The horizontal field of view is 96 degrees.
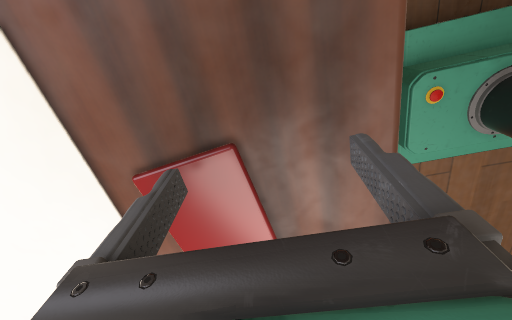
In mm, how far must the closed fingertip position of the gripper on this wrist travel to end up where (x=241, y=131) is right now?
34

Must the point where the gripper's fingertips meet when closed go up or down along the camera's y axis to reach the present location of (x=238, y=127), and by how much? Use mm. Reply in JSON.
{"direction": "up", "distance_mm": 27}

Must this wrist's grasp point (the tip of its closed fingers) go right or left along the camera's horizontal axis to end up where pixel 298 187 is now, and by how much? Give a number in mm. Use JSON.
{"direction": "right", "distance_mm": 31}

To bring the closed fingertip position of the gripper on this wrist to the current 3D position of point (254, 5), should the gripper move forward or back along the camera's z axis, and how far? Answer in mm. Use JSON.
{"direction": "back", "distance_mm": 18}

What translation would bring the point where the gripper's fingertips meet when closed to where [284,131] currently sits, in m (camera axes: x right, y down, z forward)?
(0.017, -0.024, 0.017)

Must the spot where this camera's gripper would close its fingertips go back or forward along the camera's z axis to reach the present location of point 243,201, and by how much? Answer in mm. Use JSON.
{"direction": "forward", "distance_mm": 38}

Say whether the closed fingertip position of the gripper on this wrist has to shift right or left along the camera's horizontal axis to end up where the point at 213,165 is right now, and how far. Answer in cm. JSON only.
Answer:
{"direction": "left", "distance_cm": 3.6}

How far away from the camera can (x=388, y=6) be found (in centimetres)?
13.3

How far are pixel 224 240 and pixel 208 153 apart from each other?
3.46 inches

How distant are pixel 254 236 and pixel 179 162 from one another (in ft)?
0.306

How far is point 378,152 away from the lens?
0.115m

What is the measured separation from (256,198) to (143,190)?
0.091 m

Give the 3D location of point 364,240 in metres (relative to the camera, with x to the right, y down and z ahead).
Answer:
(0.027, 0.020, 0.058)

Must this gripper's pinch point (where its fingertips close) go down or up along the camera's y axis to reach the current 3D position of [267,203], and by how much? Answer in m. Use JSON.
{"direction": "down", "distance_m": 0.034}

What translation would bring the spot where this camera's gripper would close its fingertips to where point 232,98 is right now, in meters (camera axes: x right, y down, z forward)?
(-0.020, -0.046, 0.007)

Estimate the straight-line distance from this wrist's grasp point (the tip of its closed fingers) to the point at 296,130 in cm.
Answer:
3.9

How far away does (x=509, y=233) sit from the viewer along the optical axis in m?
1.203

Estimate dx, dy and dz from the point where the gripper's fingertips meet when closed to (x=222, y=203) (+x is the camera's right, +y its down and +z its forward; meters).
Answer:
(-0.032, 0.032, 0.040)

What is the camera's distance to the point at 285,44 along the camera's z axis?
143 millimetres

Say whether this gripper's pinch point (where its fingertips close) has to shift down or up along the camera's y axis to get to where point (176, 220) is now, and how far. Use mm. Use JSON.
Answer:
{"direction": "down", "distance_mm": 49}
